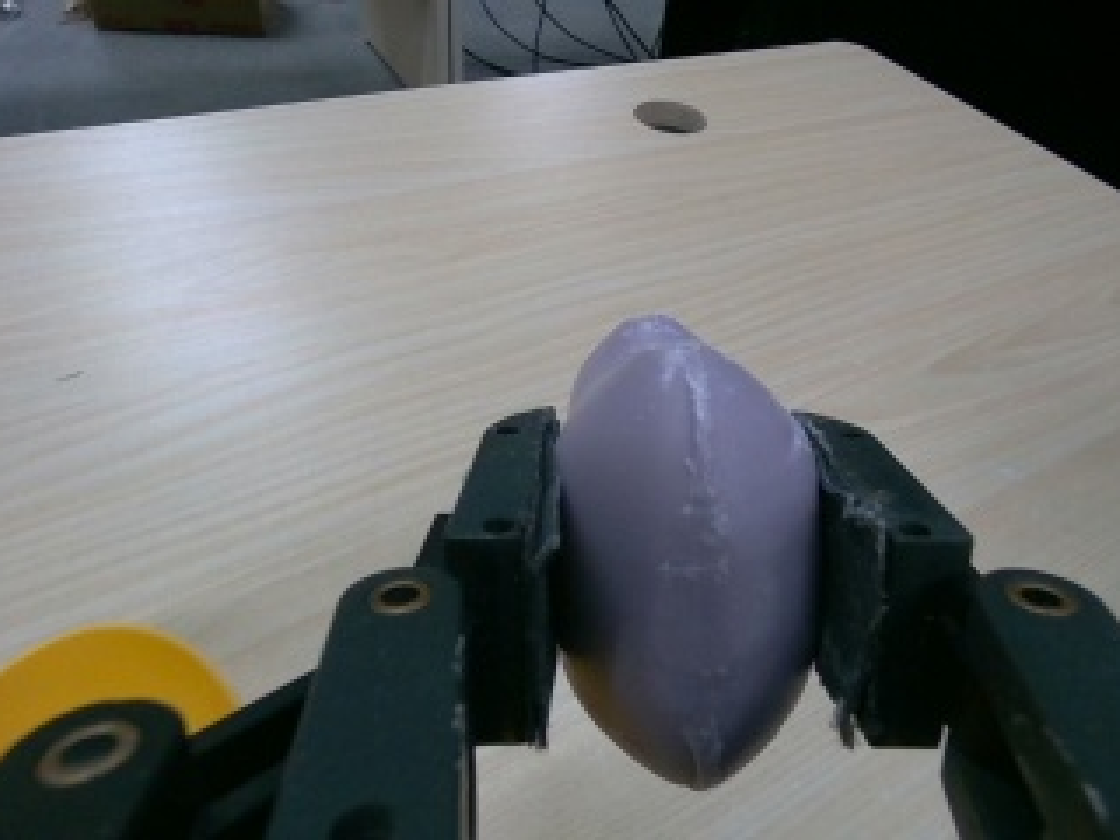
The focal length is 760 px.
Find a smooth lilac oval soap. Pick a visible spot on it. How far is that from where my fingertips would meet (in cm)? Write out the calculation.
Where the fingertips would meet: pixel (677, 470), depth ~ 11.4 cm
Smooth lilac oval soap: pixel (687, 575), depth ~ 7.6 cm
Ahead = object depth - fingertip depth = 7.6 - 11.4 = -3.8 cm
Right of the fingertips ~ -0.2 cm
Down from the fingertips ~ 0.8 cm
Straight-line distance = sqrt(ahead**2 + right**2 + down**2) = sqrt((-3.8)**2 + (-0.2)**2 + 0.8**2) = 3.9 cm
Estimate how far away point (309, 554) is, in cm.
25.4
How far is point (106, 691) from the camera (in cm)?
16.6
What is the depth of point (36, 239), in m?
0.350
